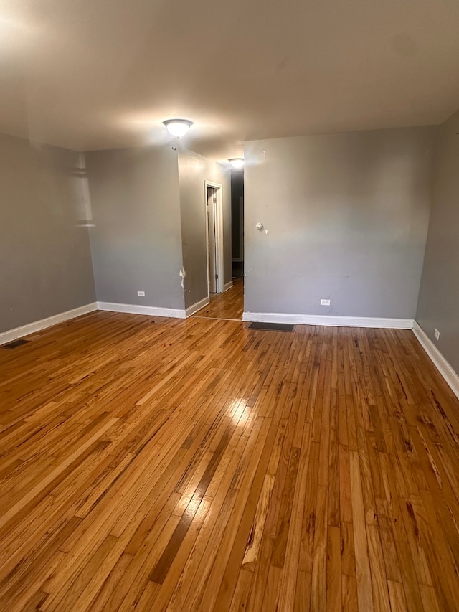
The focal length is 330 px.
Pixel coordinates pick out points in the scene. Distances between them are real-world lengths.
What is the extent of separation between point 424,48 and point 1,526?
3.63 meters

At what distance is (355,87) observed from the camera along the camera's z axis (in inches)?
105

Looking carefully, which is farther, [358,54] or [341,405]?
[341,405]

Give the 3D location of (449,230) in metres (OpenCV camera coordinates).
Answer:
(2.24, -0.77, 3.36)

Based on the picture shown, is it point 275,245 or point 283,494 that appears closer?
point 283,494

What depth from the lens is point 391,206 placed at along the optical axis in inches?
165

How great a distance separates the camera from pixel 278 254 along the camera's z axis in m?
4.70

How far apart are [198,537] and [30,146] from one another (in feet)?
15.9

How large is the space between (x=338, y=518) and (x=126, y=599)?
3.39 feet

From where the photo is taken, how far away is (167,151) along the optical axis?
4.69 metres

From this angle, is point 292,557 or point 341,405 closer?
point 292,557

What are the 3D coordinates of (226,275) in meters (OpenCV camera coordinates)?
(-0.06, -0.67, 7.33)

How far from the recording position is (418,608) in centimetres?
129

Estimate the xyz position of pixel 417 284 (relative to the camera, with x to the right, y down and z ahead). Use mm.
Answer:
(2451, -280, 4297)

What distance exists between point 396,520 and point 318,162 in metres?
3.97

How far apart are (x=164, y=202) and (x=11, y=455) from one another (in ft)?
12.3

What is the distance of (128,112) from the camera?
3.19m

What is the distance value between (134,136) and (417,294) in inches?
163

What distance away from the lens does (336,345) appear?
3.98m

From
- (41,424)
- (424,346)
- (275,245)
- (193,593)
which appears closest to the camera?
(193,593)

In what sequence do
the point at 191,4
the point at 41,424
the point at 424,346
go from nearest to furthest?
1. the point at 191,4
2. the point at 41,424
3. the point at 424,346

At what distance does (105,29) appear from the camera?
1834mm

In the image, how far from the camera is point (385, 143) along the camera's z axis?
405cm
